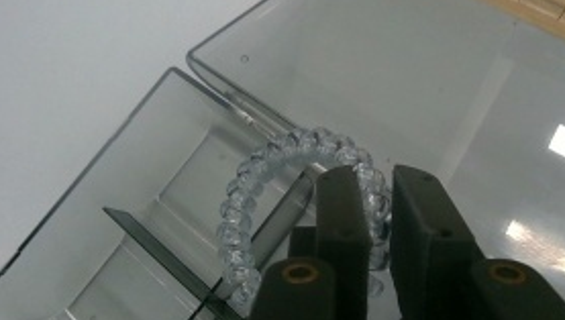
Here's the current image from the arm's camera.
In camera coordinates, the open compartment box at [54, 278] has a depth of 19 cm.
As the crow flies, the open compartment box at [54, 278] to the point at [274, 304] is 15 cm.
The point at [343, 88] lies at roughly 20 cm from the camera.
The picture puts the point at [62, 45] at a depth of 25 cm.
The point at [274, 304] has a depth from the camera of 7 cm.
